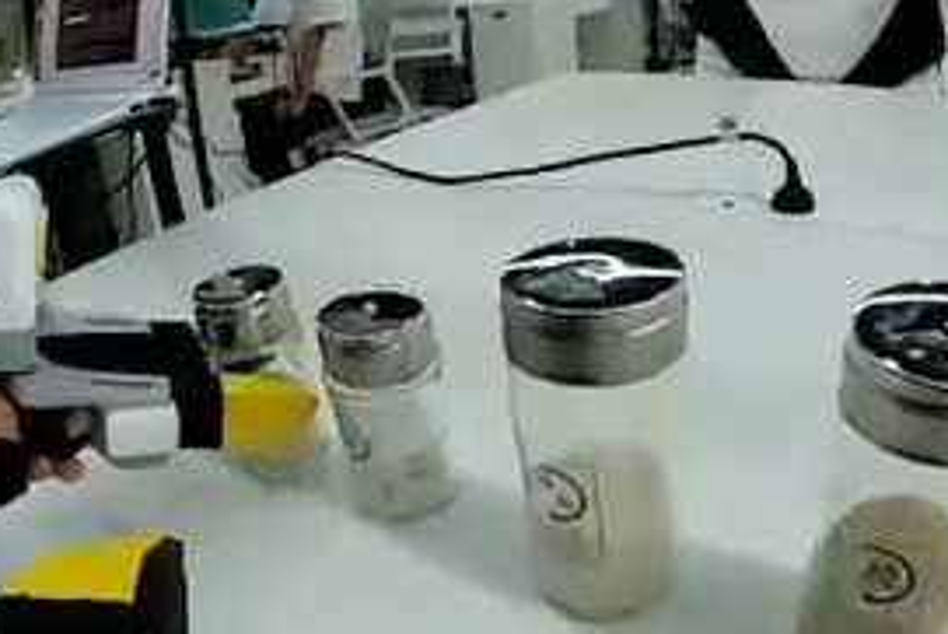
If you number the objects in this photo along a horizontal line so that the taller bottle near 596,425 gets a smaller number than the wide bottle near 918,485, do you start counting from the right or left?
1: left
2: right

1: left

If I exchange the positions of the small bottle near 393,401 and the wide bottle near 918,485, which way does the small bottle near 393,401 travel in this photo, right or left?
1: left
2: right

2: right

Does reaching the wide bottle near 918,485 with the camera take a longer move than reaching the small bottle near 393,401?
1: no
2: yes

1: no

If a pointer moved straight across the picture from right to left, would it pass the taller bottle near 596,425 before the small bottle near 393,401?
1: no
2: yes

2: yes

